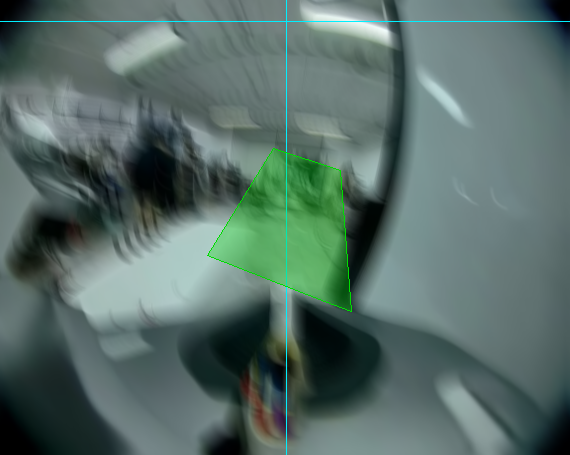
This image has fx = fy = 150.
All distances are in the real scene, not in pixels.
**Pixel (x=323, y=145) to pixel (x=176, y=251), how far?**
5.04 metres

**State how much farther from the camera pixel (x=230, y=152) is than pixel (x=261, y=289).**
3.20 metres

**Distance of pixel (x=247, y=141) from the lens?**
4.63 metres

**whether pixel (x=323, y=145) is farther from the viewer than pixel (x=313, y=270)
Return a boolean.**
True

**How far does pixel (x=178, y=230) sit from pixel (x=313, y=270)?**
1.70 metres

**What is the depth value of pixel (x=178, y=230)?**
1.29 metres

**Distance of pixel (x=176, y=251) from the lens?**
1.00 metres

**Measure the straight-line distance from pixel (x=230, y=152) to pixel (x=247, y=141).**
0.75 metres

